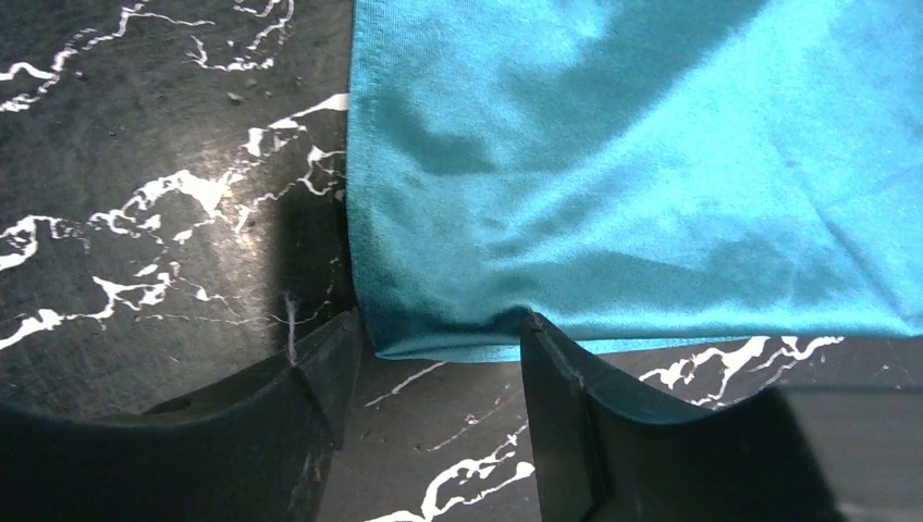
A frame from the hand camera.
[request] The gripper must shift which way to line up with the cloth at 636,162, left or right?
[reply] right
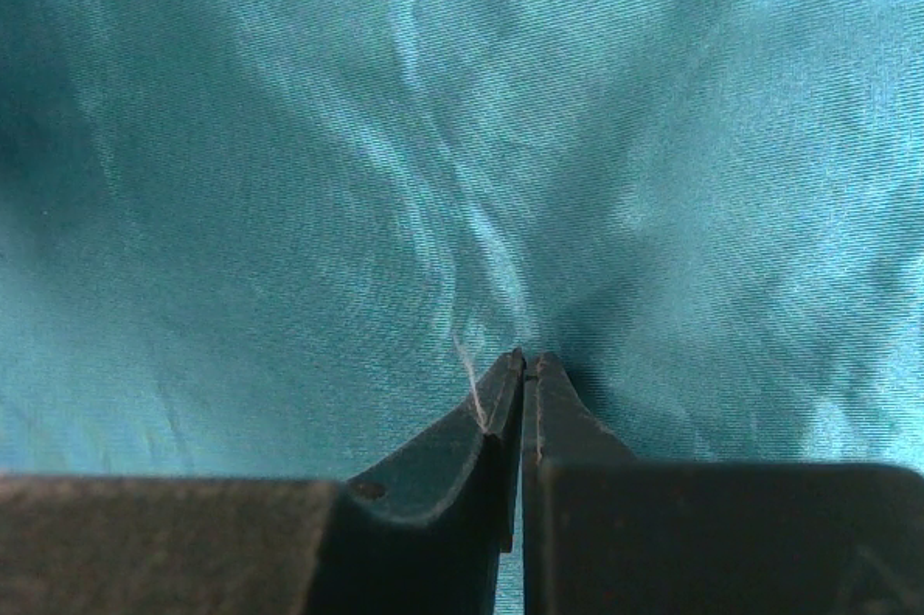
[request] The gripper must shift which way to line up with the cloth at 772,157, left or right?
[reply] right
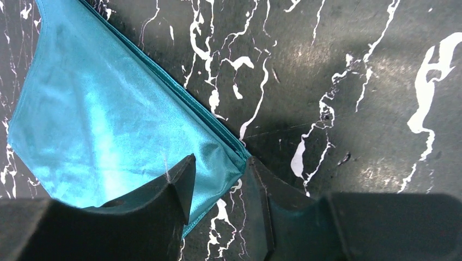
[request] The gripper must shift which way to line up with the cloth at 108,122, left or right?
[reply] left
